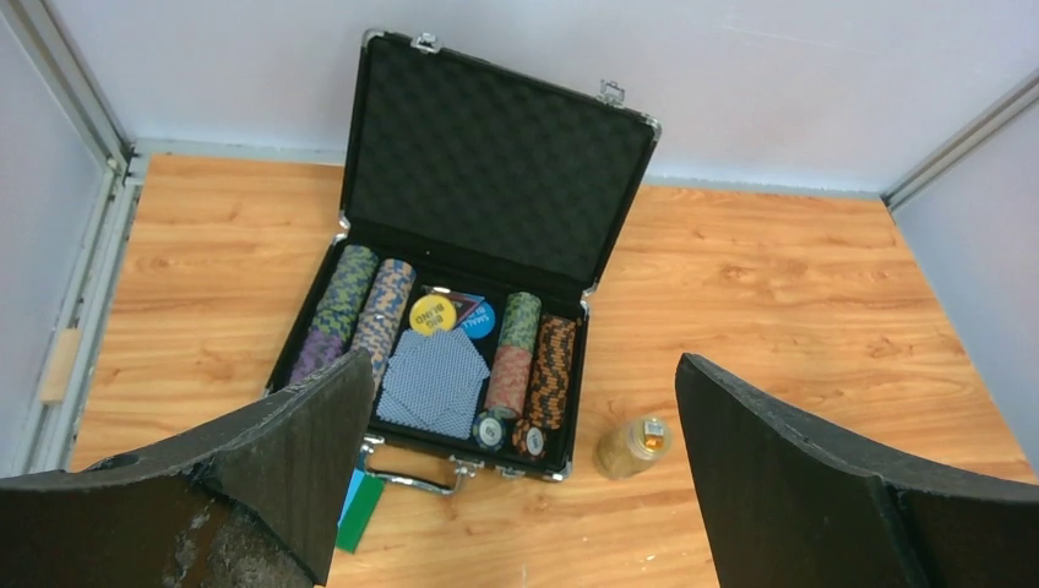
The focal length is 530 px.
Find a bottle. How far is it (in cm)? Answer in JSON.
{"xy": [632, 446], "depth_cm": 49.0}
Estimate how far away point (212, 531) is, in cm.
7.2
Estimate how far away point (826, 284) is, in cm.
78.2
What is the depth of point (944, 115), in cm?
78.7
